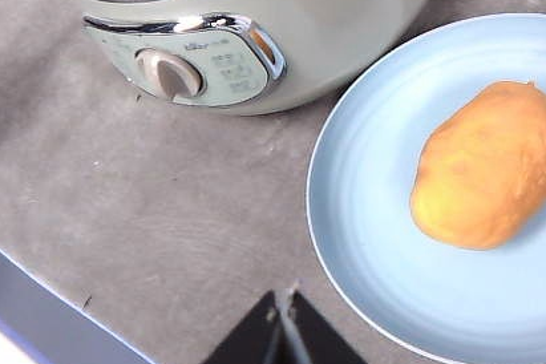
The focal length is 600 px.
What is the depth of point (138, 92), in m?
0.47
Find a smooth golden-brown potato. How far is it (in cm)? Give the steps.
Location: (489, 166)
Endpoints: (443, 123), (534, 210)
Span in pixels = √((534 - 443)² + (210 - 123)²) = 126 px
Actual span ≈ 6.0 cm
Distance = focal length × actual span / span in pixels = 600 × 6.0 / 126 = 28.6 cm
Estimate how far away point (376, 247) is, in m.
0.34
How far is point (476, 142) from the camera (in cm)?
28.5
